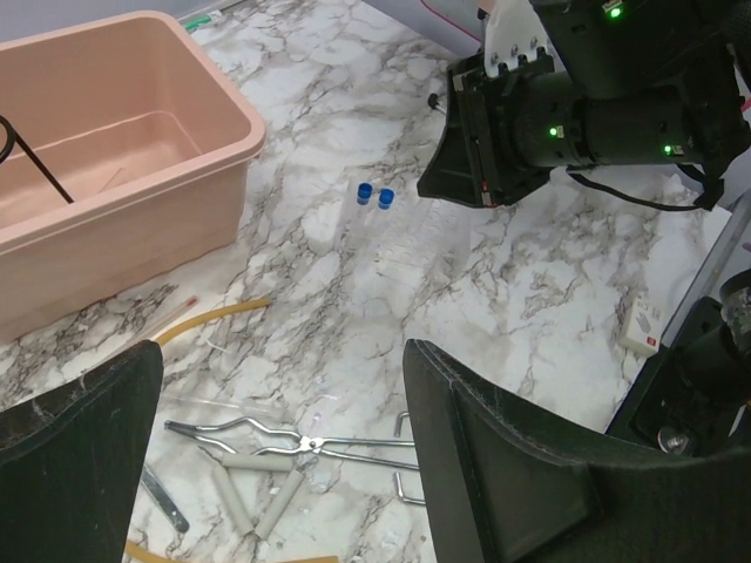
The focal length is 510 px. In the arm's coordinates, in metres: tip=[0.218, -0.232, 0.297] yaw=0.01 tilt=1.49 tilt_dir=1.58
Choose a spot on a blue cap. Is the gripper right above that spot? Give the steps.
Blue cap: at (386, 196)
Where the gripper would land: (262, 529)
Offset right in the image ≈ 0.097 m
Offset up in the image ≈ 0.263 m
Image right, in the arm's axes = (cos(yaw), sin(yaw)) = (cos(0.01), sin(0.01)) = (1.000, 0.010)
Image up, in the arm's axes = (-sin(yaw), cos(yaw)) = (-0.010, 1.000)
Move = offset right × image right + offset up × image up = 0.097 × (1.000, 0.010) + 0.263 × (-0.010, 1.000) = (0.094, 0.264) m
Goal = tip + move = (0.218, -0.232) + (0.094, 0.264) = (0.312, 0.032) m
Length of the move = √(0.094² + 0.264²) = 0.280 m
Lined up (within 0.02 m)? 0.280 ≥ 0.02, so no
